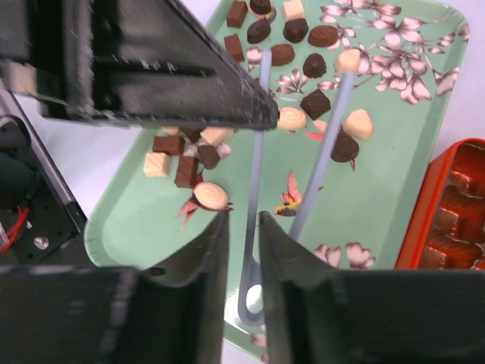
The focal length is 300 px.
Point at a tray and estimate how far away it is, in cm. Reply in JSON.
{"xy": [359, 219], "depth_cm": 30.2}
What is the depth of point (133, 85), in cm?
12.9
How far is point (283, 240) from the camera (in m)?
0.103
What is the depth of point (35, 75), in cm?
10.0
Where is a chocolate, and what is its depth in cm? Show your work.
Location: (295, 30)
Edge pixels: (283, 34), (308, 28)
Span in pixels = sqrt((308 - 283)^2 + (34 - 28)^2) = 26 px
Actual span: about 3.2 cm
Distance = focal length * actual span / span in pixels = 300 * 3.2 / 26 = 36.9 cm
